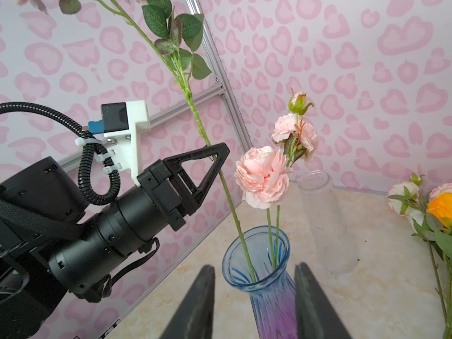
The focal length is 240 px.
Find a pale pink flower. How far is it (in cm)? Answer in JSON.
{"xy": [262, 179], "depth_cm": 28.0}
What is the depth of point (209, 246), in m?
0.731
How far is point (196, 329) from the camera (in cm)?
6.6
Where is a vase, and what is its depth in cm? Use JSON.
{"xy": [333, 237], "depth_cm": 46.9}
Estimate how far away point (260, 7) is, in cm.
69.0
